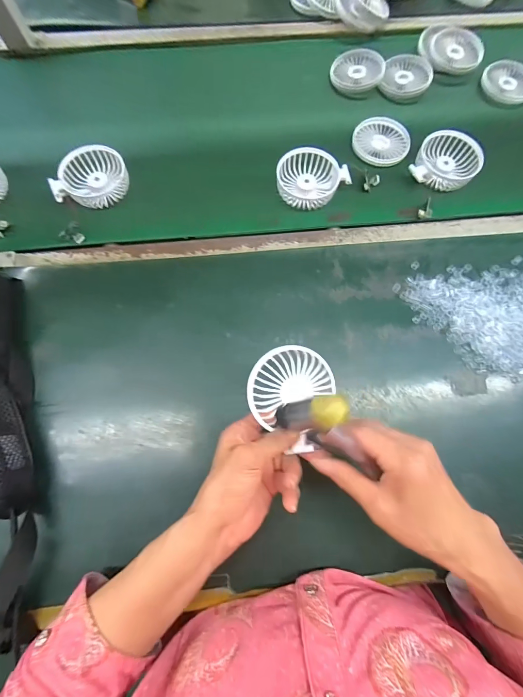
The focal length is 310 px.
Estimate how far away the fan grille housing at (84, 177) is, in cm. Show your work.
Edge pixels: (47, 180), (129, 180)
Real size ≈ 11.8 cm
Size in the image = 129 - 47 = 82 px
Distance from the camera = focal length × real size / size in the image = 310 × 11.8 / 82 = 44.6 cm
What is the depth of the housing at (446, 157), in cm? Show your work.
Edge pixels: (408, 166), (483, 165)
Real size ≈ 11.2 cm
Size in the image = √((483 - 408)² + (166 - 165)²) = 75 px
Distance from the camera = focal length × real size / size in the image = 310 × 11.2 / 75 = 46.3 cm
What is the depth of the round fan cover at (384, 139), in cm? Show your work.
Edge pixels: (351, 142), (410, 142)
Real size ≈ 9.2 cm
Size in the image = 410 - 351 = 59 px
Distance from the camera = focal length × real size / size in the image = 310 × 9.2 / 59 = 48.3 cm
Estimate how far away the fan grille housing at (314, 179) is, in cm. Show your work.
Edge pixels: (275, 179), (351, 179)
Real size ≈ 11.1 cm
Size in the image = 351 - 275 = 76 px
Distance from the camera = focal length × real size / size in the image = 310 × 11.1 / 76 = 45.3 cm
